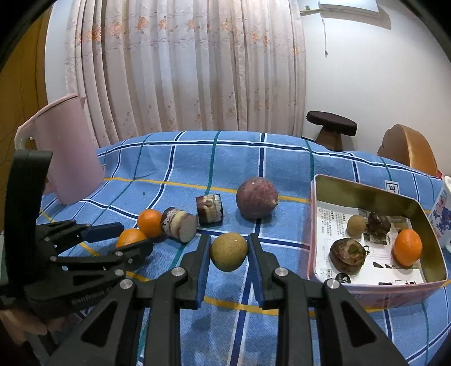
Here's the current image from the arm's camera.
If the purple round fruit at x=257, y=196 were used as a stand-in for the size of the small tan round fruit at x=229, y=248, would that overestimate or underestimate the size of the small tan round fruit at x=229, y=248?
Answer: Overestimate.
In a smallest-to-largest lineup, would putting the purple round fruit at x=257, y=196 before the small tan round fruit at x=229, y=248 be a mistake?
Answer: Yes.
Consider two claims. First: the small tan round fruit at x=229, y=248 is farther from the lens than the purple round fruit at x=257, y=196. Second: the purple round fruit at x=257, y=196 is farther from the lens than the small tan round fruit at x=229, y=248. Which one is correct, the first claim or the second claim?
Answer: The second claim.
Suppose a sound pulse were emitted from the camera. Which would it hit sooner, the purple round fruit at x=257, y=196 or the small tan round fruit at x=229, y=248?
Answer: The small tan round fruit.
